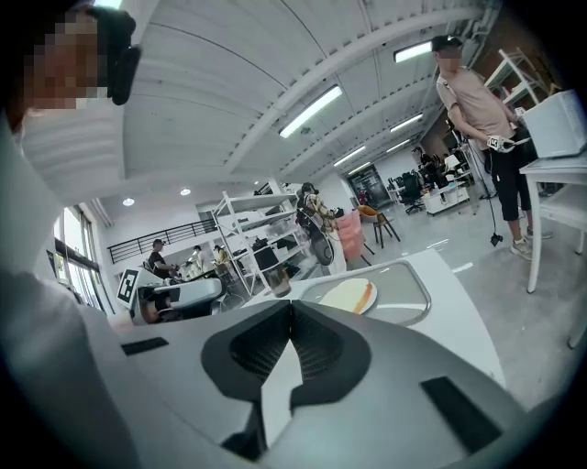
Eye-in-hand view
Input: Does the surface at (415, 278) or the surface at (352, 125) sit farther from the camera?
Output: the surface at (352, 125)
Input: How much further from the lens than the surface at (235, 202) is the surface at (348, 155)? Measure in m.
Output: ~1.97m
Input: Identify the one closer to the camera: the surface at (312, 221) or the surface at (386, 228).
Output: the surface at (312, 221)
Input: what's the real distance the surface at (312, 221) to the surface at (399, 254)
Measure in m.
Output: ~1.45m
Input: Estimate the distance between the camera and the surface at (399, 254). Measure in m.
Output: ~1.80m
